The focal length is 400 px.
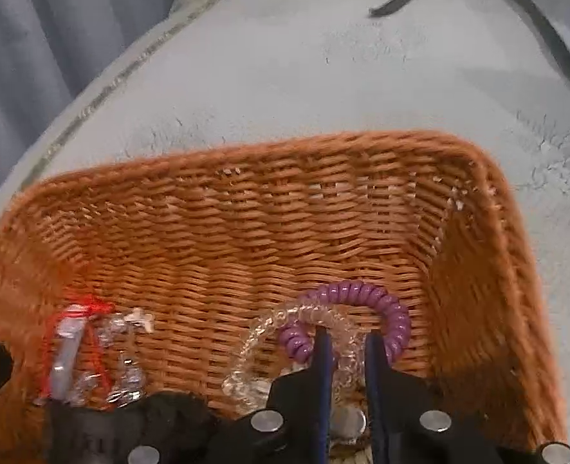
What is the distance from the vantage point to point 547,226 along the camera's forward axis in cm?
20.7

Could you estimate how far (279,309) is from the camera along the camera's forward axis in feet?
0.57

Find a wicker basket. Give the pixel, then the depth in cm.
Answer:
(235, 191), 20.0 cm

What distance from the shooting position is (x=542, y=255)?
19.4 cm

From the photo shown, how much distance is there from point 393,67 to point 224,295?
0.961 feet

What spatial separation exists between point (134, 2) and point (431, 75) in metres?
0.76

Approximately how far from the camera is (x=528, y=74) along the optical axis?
342 mm

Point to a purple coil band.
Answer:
(370,300)

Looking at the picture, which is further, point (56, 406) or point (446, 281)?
point (446, 281)

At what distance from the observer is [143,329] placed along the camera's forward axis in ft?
0.62

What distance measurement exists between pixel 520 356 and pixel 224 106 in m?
0.34

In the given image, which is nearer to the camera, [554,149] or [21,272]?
[21,272]

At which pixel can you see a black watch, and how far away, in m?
(126, 429), 0.109 m

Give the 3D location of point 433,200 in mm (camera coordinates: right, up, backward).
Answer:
(68, 15, -174)

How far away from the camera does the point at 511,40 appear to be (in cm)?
40.7

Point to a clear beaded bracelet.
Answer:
(276, 321)

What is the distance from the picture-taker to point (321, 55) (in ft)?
1.35

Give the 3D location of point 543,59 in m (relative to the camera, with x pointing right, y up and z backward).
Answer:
(0.299, 0.214, -0.368)

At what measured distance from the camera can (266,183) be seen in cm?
19.4

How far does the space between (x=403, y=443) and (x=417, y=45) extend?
1.433 feet
